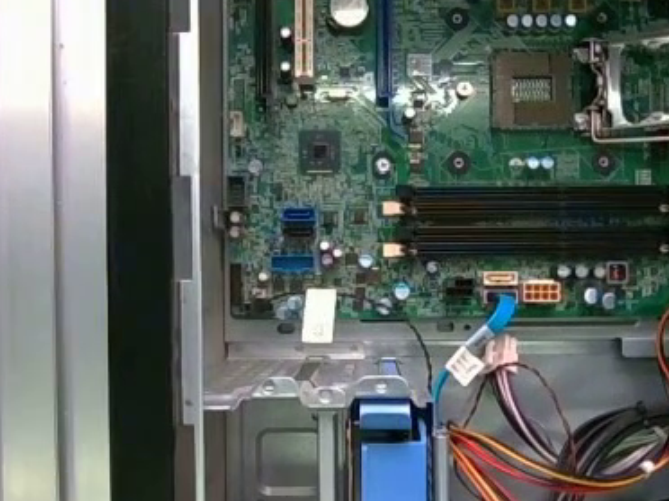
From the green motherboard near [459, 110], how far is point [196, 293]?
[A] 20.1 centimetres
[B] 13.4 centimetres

[A] 20.1 centimetres

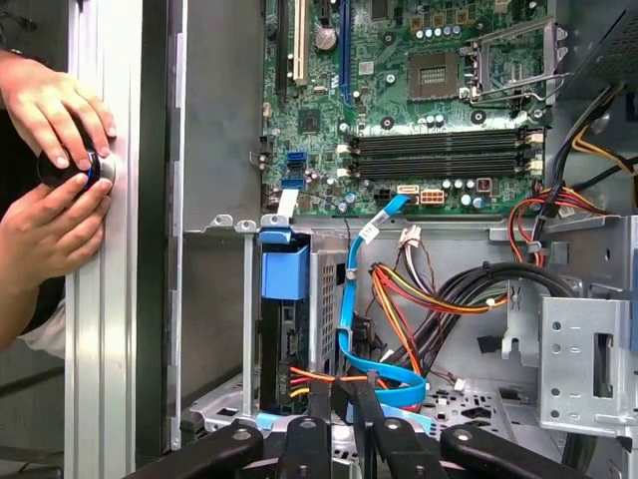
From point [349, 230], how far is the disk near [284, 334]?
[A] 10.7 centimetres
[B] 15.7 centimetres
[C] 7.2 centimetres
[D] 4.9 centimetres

[B] 15.7 centimetres

